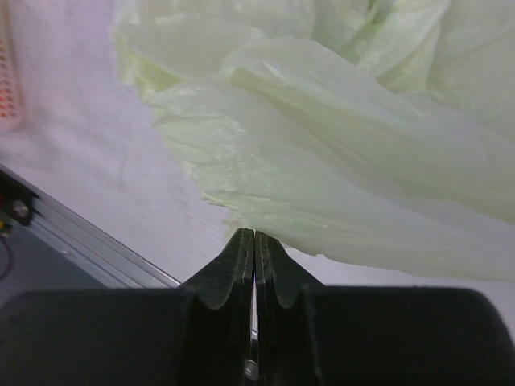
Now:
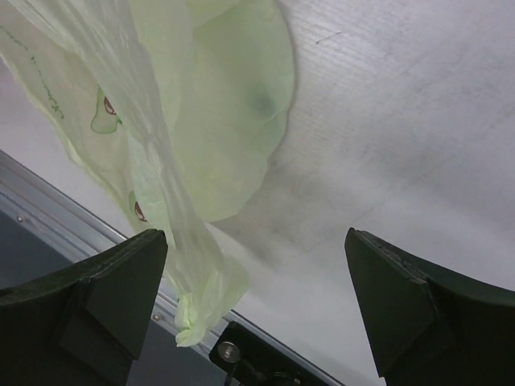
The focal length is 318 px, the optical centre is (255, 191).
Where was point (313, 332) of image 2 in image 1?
hidden
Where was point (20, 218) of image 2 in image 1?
[64, 251]
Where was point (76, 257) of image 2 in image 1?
[112, 284]
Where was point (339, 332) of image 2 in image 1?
hidden
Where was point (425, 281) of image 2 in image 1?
on the gripper
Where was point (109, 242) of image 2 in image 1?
[137, 268]
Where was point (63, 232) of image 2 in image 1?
[99, 261]
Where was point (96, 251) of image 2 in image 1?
[127, 277]
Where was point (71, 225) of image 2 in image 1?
[105, 255]
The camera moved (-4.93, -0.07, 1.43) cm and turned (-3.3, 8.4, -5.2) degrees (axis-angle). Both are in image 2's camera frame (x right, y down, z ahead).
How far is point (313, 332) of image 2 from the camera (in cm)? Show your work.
Same point in image 1: hidden, so can't triangulate
Depth by eye ≈ 34.1 cm
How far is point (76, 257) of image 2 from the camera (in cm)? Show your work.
Same point in image 1: (112, 284)
Lens distortion: small
Without the rotation = (112, 284) rotated by (3.3, -8.4, 5.2) degrees = (46, 255)
Disparity in x = 46 − 76 = -30 px
Pixels from centre = 46 − 255 = -209 px
Depth = (focal length × move right − pixels from centre × move ahead) / disparity = (318 × (-4.93) − (-209) × 1.43) / (-30) = (-1567.74 − (-298.87)) / (-30) = -1268.87 / (-30) = 42.3 cm
